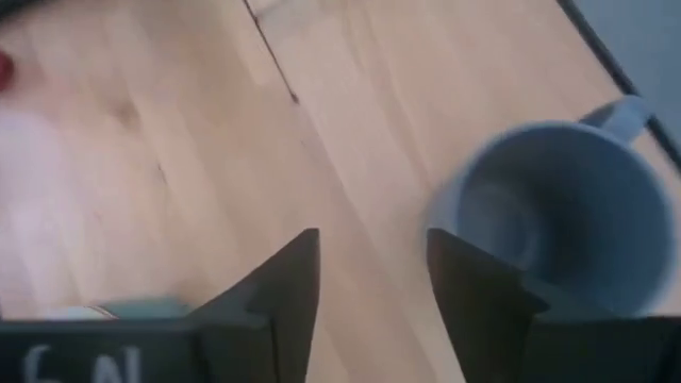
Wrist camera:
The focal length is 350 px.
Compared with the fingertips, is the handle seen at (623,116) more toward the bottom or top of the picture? The handle seen at (623,116) is closer to the top edge than the fingertips.
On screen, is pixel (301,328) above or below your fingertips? Pixel (301,328) appears below the fingertips in the photo.
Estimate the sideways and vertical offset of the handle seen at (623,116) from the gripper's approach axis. You'd move 11.2 cm to the right and 3.5 cm up.
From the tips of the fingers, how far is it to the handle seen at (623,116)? Something like 13.0 cm.
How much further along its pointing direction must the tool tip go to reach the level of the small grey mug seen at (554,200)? Roughly 7.4 cm ahead of the tips.
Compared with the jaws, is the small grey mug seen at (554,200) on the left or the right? Right.
